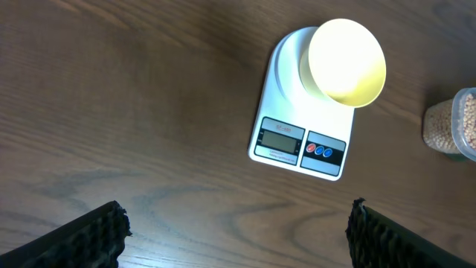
With the pale yellow bowl at pixel <343, 68> as the reference, is the scale at pixel <303, 123> down or up on screen?
Answer: down
Would the gripper's fingertips pass the scale at pixel <303, 123> on a forward move of 100 millimeters?
Answer: no
Which way do you shift the gripper sideways to widen the gap between it and the scale at pixel <303, 123>?
Answer: left
Would the pale yellow bowl at pixel <343, 68> need to be moved right to sit directly in line with the unmoving gripper?
Answer: no
